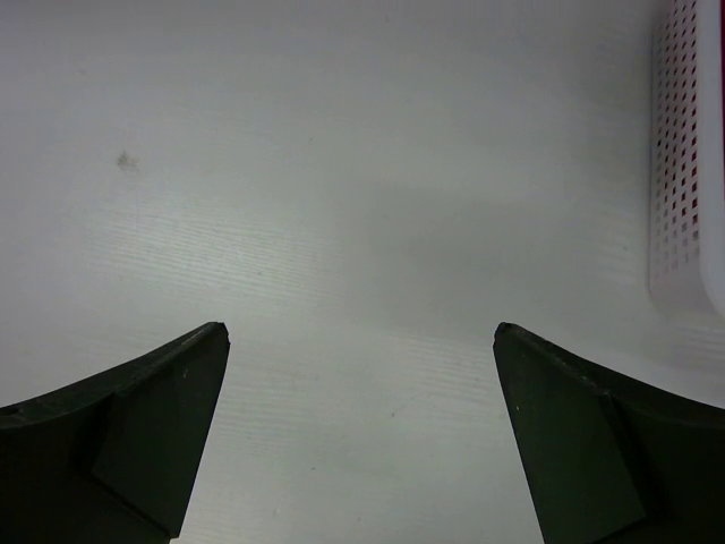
Horizontal alignment with the basket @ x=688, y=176 requires moving which way, left or right?
right

How much distance separates the camera from the basket? (in centimetres)
27.2 cm

